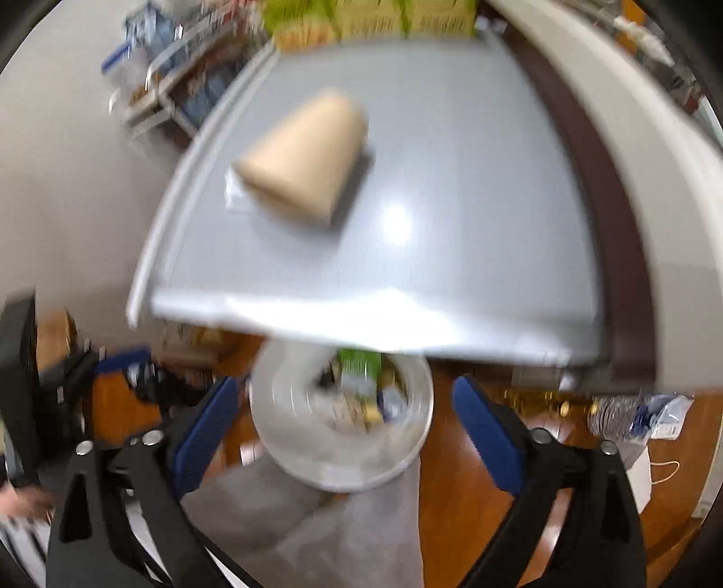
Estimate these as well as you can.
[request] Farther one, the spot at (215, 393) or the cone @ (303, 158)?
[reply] cone @ (303, 158)
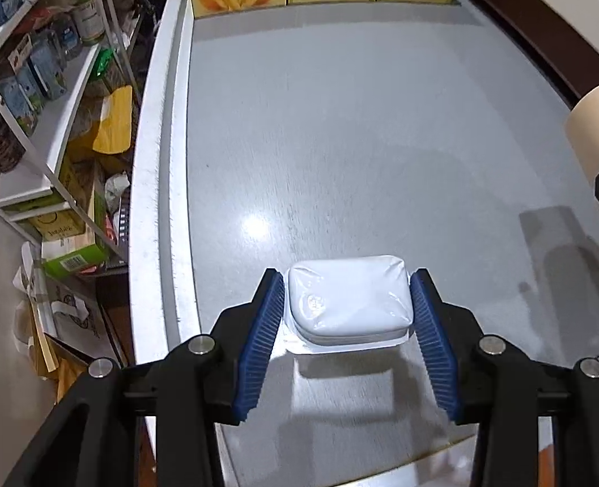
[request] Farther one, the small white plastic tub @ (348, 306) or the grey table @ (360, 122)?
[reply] grey table
